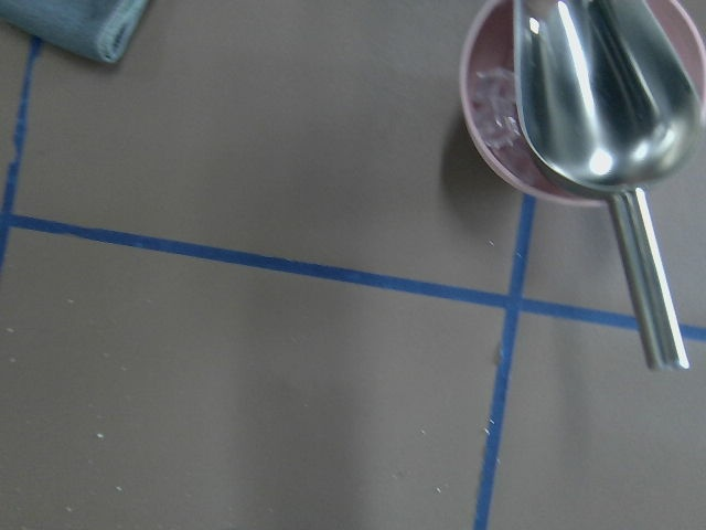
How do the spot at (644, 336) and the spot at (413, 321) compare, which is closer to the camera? the spot at (644, 336)
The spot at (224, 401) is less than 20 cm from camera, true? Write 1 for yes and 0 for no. 0
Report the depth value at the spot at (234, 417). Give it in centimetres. 38.6 cm
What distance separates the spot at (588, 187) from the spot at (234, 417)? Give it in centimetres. 29.0 cm
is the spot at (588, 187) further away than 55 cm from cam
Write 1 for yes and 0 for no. 0
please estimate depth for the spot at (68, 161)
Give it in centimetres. 40.1 cm
